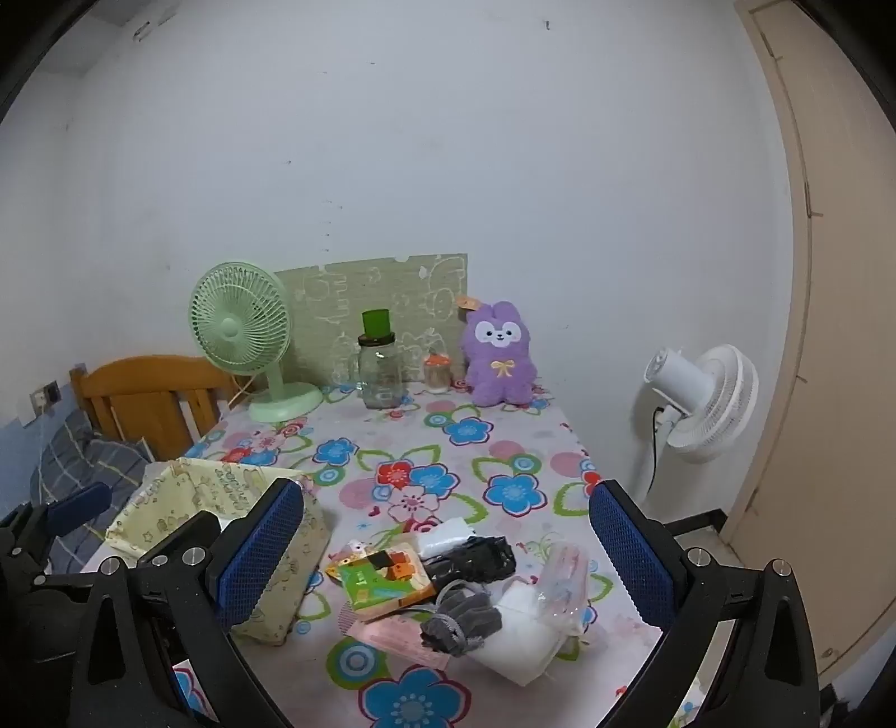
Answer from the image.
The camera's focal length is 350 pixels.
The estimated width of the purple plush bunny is 12.1cm.
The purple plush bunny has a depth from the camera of 64.7cm.
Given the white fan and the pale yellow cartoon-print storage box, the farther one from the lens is the white fan.
